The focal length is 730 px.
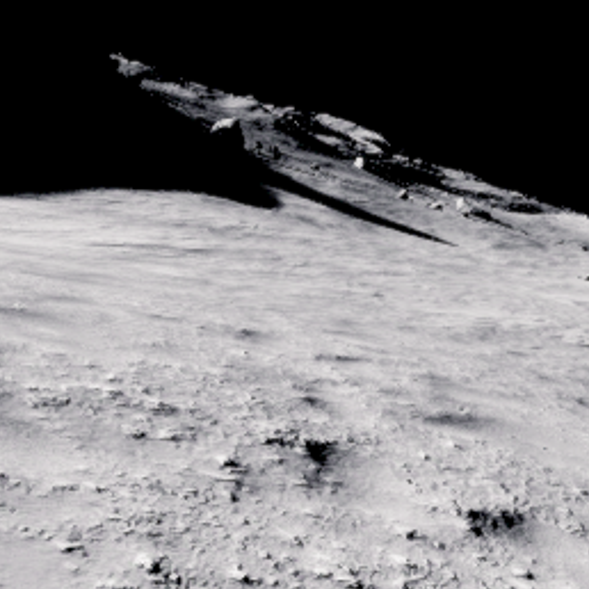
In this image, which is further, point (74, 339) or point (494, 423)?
point (494, 423)

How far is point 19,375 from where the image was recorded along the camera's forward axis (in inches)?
163

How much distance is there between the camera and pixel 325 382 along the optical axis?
22.0 ft

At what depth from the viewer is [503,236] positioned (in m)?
72.7

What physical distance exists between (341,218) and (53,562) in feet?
200

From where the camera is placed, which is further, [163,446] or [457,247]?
[457,247]

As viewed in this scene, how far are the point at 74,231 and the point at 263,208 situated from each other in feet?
94.5

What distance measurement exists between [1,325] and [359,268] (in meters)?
23.0

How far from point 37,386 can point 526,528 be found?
9.26 feet

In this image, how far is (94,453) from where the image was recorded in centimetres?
330

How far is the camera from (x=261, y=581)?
258 centimetres

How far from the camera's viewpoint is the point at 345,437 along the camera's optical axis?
16.4ft

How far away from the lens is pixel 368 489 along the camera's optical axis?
13.1 feet

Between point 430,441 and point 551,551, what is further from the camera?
point 430,441

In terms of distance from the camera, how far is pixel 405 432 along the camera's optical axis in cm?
554

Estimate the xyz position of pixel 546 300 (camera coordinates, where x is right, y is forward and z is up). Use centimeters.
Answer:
(937, 2929, -35)

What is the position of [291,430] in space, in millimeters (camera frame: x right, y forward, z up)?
(-43, 4745, -899)

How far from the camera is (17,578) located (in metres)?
2.09

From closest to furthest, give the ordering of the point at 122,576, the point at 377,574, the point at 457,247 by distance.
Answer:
the point at 122,576
the point at 377,574
the point at 457,247

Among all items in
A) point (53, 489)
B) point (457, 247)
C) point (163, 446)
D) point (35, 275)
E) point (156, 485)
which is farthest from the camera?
point (457, 247)

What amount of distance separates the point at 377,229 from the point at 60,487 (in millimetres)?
58895

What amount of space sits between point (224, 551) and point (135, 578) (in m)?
0.48

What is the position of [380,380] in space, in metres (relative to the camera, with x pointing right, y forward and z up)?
(0.82, 7.49, -0.89)
